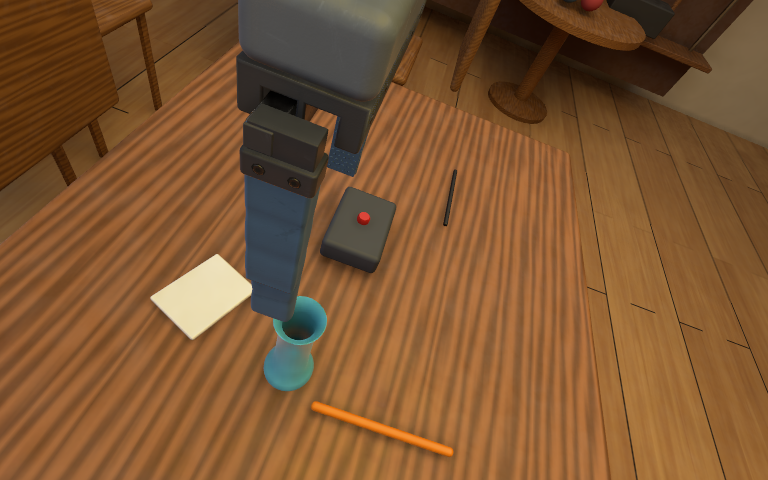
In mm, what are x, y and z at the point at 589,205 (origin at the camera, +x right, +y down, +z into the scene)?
(1191, -200, 2274)

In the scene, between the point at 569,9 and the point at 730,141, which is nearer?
the point at 569,9

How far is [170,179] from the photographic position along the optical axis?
0.603m

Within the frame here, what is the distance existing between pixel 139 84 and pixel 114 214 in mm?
1684

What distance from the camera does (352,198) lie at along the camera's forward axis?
629 millimetres

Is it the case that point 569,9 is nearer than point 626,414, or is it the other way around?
point 626,414

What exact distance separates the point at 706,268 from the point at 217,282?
2.660 metres

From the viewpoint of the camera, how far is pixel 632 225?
227.2cm

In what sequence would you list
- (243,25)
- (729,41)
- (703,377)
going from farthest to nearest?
(729,41) → (703,377) → (243,25)

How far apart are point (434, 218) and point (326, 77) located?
598 millimetres

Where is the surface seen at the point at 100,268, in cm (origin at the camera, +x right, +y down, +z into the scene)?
(-35.7, 3.6, 49.4)

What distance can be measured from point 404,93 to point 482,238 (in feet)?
1.415

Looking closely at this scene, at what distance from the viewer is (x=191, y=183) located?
0.610 meters

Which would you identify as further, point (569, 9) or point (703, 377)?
point (569, 9)

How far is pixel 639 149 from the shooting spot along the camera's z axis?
9.421 ft

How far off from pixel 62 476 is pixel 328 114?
2.220ft

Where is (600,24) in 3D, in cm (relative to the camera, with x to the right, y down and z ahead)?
(116.9, -116.3, 211.9)

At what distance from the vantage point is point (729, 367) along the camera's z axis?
1.807 m

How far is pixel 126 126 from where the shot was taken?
1.684 metres

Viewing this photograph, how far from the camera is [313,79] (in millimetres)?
125

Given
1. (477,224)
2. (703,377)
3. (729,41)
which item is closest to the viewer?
(477,224)

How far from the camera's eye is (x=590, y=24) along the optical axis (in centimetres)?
206.9

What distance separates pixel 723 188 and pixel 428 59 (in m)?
2.348
